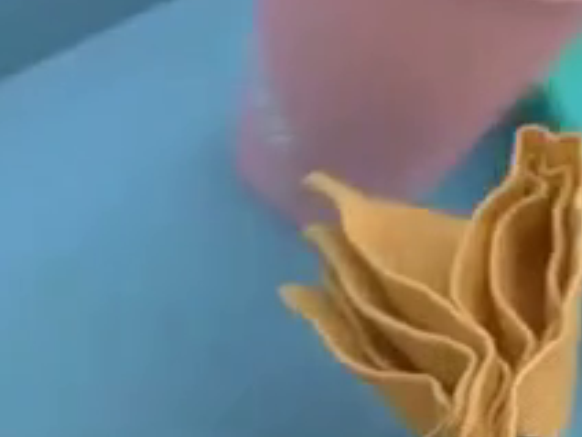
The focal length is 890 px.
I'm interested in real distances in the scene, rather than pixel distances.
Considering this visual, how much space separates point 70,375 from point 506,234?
124 millimetres

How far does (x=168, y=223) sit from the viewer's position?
24.4 centimetres

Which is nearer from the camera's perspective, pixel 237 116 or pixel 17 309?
pixel 17 309

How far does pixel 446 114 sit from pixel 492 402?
0.107 metres

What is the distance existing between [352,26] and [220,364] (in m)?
0.090

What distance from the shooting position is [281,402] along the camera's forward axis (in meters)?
0.225

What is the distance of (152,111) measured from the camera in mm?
262

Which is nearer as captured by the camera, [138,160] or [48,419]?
[48,419]

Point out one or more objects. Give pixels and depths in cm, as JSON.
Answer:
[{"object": "napkin", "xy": [465, 309], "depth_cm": 11.9}]

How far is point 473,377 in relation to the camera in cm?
10.6

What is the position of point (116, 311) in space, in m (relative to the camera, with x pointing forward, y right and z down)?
(0.225, -0.042, 0.024)

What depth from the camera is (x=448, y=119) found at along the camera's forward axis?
203mm

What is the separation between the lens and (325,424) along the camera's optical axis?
0.226 metres

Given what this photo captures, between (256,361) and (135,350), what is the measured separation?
31mm

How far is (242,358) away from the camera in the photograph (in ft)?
0.750

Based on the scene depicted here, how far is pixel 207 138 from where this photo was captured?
0.866 feet

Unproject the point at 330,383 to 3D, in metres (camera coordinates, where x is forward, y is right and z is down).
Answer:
(0.233, 0.011, 0.044)
